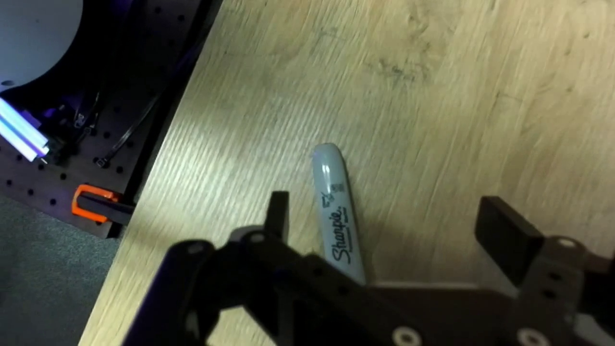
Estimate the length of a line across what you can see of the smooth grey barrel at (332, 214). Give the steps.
True span: about 2.1 cm
Edges: (319, 217), (352, 212)
Apparent span = sqrt((352 - 319)^2 + (217 - 212)^2) = 33 px
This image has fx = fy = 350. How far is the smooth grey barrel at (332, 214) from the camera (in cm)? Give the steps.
Depth = focal length * true span / apparent span = 350 * 2.1 / 33 = 22.3 cm
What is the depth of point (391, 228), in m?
0.220
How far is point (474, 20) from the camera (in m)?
0.226
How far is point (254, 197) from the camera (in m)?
0.231
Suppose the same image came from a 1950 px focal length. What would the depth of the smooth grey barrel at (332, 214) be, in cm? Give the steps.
Depth = focal length * true span / apparent span = 1950 * 2.1 / 33 = 124.1 cm
